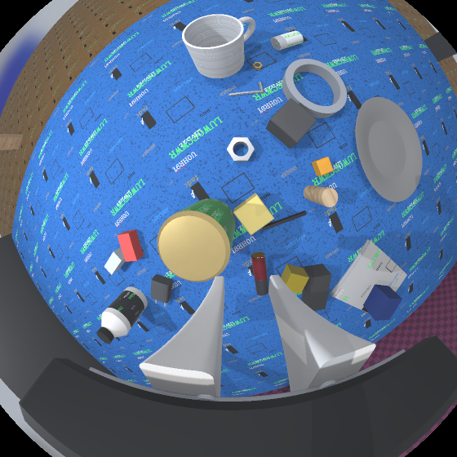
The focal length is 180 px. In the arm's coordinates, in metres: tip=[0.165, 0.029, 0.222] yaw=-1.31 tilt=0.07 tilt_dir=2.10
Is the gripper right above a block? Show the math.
Block: pixel (253, 214)
Going straight down, the gripper lands at: (245, 225)
Offset right in the image ≈ 0.009 m
Offset up in the image ≈ 0.025 m
Image right, in the arm's axes = (cos(yaw), sin(yaw)) = (cos(-1.31), sin(-1.31)) = (0.258, -0.966)
Image up, in the arm's axes = (-sin(yaw), cos(yaw)) = (0.966, 0.258)
Move = offset right × image right + offset up × image up = 0.009 × (0.258, -0.966) + 0.025 × (0.966, 0.258) = (0.026, -0.002) m
Target = tip + move = (0.165, 0.029) + (0.026, -0.002) = (0.191, 0.027) m
Distance to move = √(0.026² + (-0.002)²) = 0.026 m
Lined up (within 0.02 m)? 0.026 ≥ 0.02, so no
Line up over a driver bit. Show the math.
Driver bit: pixel (284, 220)
Going straight down, the gripper lands at: (245, 225)
Offset right in the image ≈ 0.056 m
Offset up in the image ≈ 0.010 m
Image right, in the arm's axes = (cos(yaw), sin(yaw)) = (cos(-1.31), sin(-1.31)) = (0.258, -0.966)
Image up, in the arm's axes = (-sin(yaw), cos(yaw)) = (0.966, 0.258)
Move = offset right × image right + offset up × image up = 0.056 × (0.258, -0.966) + 0.010 × (0.966, 0.258) = (0.024, -0.052) m
Target = tip + move = (0.165, 0.029) + (0.024, -0.052) = (0.189, -0.023) m
Distance to move = √(0.024² + (-0.052)²) = 0.057 m
Lined up already (within 0.02 m)? 0.057 ≥ 0.02, so no
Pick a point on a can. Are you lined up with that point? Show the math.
Can: pixel (197, 240)
Going straight down, the gripper lands at: (245, 225)
Offset right in the image ≈ -0.044 m
Offset up in the image ≈ 0.015 m, ignoring height (the point only appears below the landing spot because of the viewpoint)
Image right, in the arm's axes = (cos(yaw), sin(yaw)) = (cos(-1.31), sin(-1.31)) = (0.258, -0.966)
Image up, in the arm's axes = (-sin(yaw), cos(yaw)) = (0.966, 0.258)
Move = offset right × image right + offset up × image up = -0.044 × (0.258, -0.966) + 0.015 × (0.966, 0.258) = (0.003, 0.046) m
Target = tip + move = (0.165, 0.029) + (0.003, 0.046) = (0.168, 0.075) m
Distance to move = √(0.003² + 0.046²) = 0.046 m
Lined up (within 0.02 m)? 0.046 ≥ 0.02, so no
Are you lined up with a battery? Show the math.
Battery: pixel (260, 272)
Going straight down, the gripper lands at: (245, 225)
Offset right in the image ≈ 0.023 m
Offset up in the image ≈ -0.068 m
Image right, in the arm's axes = (cos(yaw), sin(yaw)) = (cos(-1.31), sin(-1.31)) = (0.258, -0.966)
Image up, in the arm's axes = (-sin(yaw), cos(yaw)) = (0.966, 0.258)
Move = offset right × image right + offset up × image up = 0.023 × (0.258, -0.966) + (-0.068) × (0.966, 0.258) = (-0.060, -0.040) m
Target = tip + move = (0.165, 0.029) + (-0.060, -0.040) = (0.105, -0.011) m
Distance to move = √((-0.060)² + (-0.040)²) = 0.072 m
Lined up (within 0.02 m)? 0.072 ≥ 0.02, so no
